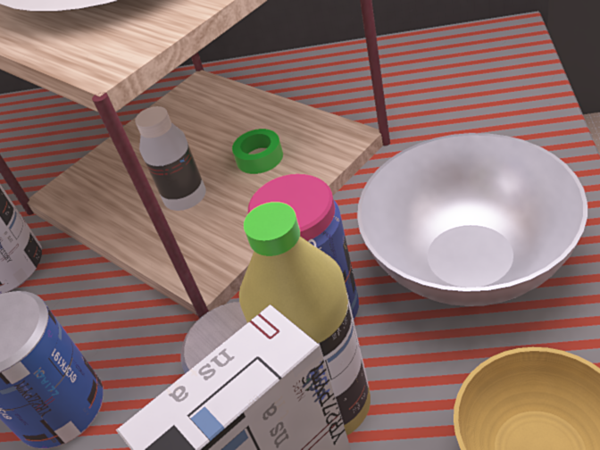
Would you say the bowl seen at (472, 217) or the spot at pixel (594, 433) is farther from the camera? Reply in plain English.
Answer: Between the bowl seen at (472, 217) and the spot at pixel (594, 433), the more distant from the lens is the bowl seen at (472, 217).
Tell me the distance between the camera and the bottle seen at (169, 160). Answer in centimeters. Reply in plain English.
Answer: The camera sees the bottle seen at (169, 160) at a depth of 64.5cm.
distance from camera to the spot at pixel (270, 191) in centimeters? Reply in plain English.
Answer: By my estimate, the spot at pixel (270, 191) is 50.9cm from the camera.
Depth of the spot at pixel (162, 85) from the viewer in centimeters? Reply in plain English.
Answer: The camera sees the spot at pixel (162, 85) at a depth of 89.1cm.
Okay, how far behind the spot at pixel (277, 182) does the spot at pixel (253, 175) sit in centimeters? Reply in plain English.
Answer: The front-to-back separation from the spot at pixel (277, 182) back to the spot at pixel (253, 175) is 19.0cm.
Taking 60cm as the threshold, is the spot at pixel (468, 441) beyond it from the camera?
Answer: no
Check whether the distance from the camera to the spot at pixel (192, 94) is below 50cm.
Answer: no
